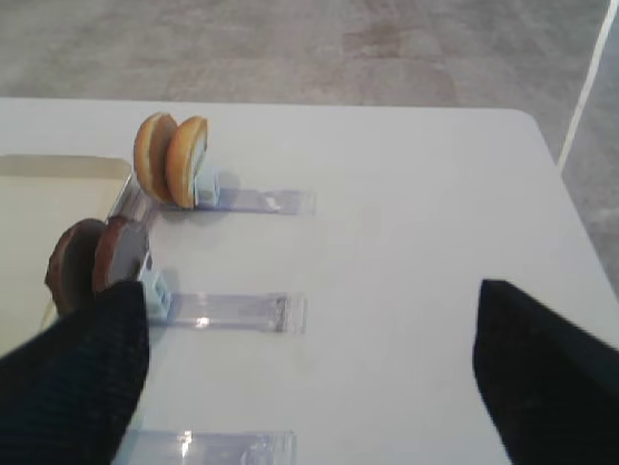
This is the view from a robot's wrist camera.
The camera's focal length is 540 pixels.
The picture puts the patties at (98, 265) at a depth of 41.0 centimetres.
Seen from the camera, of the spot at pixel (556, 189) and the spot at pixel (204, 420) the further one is the spot at pixel (556, 189).
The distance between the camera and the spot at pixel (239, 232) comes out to 55.6 centimetres.
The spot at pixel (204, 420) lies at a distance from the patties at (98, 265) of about 13.9 centimetres.
